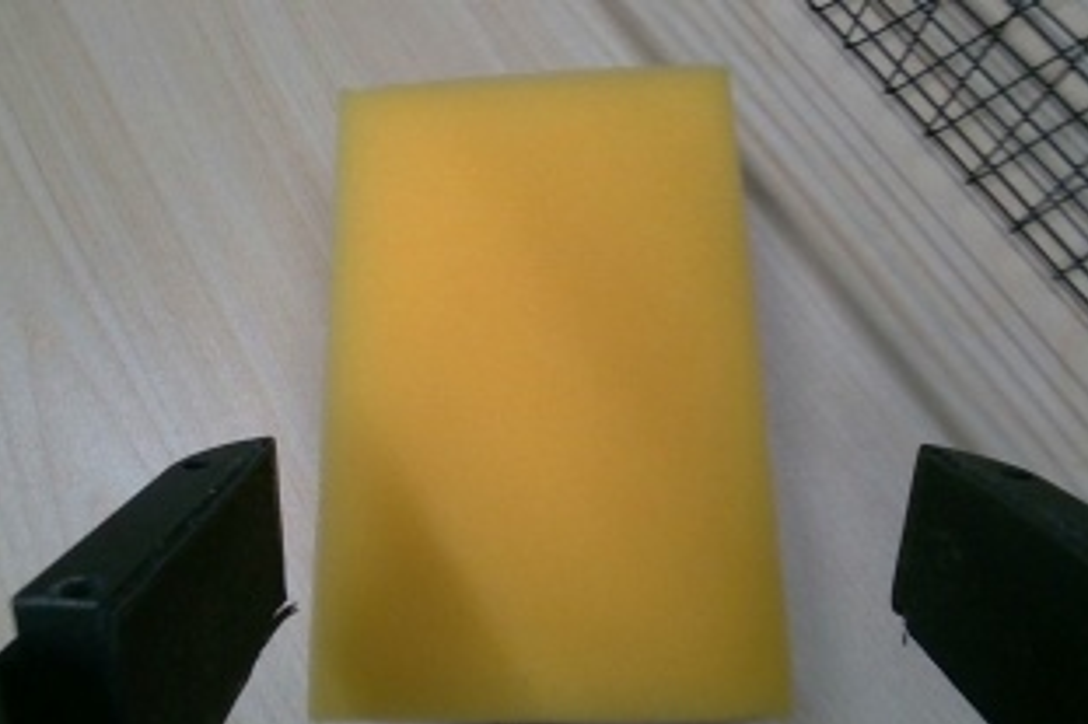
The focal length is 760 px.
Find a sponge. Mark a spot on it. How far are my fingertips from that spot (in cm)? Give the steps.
Where the fingertips would meet: at (573, 463), depth ≈ 11.2 cm
Sponge: at (554, 382), depth ≈ 12.4 cm
Forward = object depth - fingertip depth = 12.4 - 11.2 = 1.2 cm
Right of the fingertips ≈ -0.2 cm
Down from the fingertips ≈ -1.2 cm
Total distance = sqrt(forward^2 + right^2 + down^2) = sqrt(1.2^2 + (-0.2)^2 + (-1.2)^2) = 1.7 cm
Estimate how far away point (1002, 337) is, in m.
0.15
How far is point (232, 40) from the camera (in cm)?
18.0
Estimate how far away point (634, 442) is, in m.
0.12
